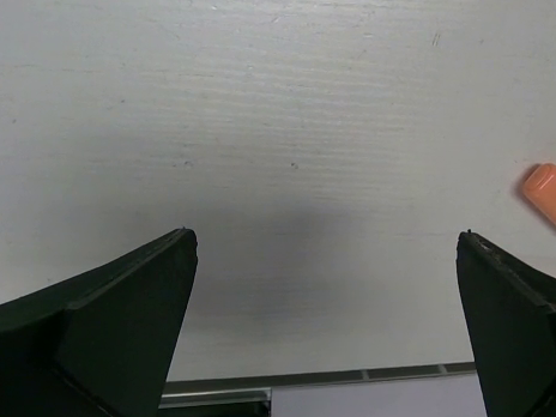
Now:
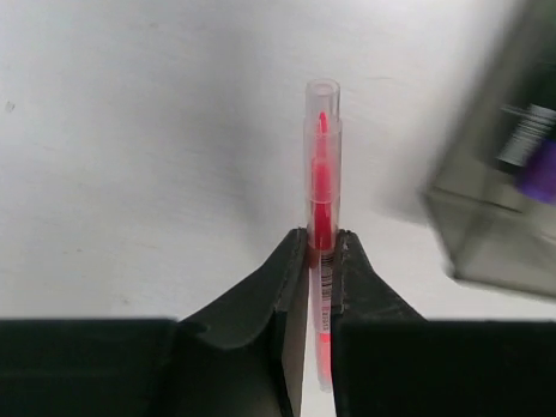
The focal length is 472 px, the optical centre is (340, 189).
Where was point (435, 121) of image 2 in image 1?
out of view
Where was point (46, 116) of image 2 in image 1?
out of view
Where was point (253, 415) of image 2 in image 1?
on the gripper
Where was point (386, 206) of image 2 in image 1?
out of view
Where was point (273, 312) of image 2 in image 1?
on the gripper
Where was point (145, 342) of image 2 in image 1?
on the gripper
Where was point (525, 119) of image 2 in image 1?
out of view
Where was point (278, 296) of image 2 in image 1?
on the gripper
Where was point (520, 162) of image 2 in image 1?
out of view
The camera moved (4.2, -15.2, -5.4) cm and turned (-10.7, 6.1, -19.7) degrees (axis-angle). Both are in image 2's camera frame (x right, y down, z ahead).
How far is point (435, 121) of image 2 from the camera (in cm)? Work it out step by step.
Same point in image 1: out of view, so can't triangulate
Estimated depth ≈ 24.1 cm
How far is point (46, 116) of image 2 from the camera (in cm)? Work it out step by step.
Same point in image 1: out of view, so can't triangulate
Estimated depth ≈ 21.3 cm
